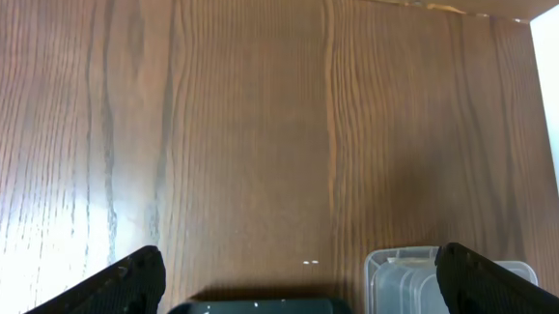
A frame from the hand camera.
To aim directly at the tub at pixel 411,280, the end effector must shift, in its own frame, down.
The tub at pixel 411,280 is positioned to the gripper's right.
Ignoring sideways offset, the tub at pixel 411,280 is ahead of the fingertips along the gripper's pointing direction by 0.13 m.
